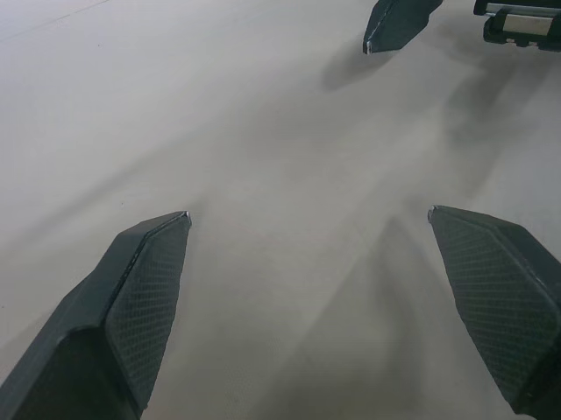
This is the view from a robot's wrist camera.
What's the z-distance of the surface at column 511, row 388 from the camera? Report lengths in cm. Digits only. 6.6
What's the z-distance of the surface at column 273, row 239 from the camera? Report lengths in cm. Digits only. 12.0
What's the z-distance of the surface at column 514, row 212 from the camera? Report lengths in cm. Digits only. 12.7
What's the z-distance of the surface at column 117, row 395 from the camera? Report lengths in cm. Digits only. 6.1
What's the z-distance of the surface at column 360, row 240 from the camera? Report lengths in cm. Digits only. 12.0
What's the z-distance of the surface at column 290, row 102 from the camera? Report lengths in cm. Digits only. 16.8
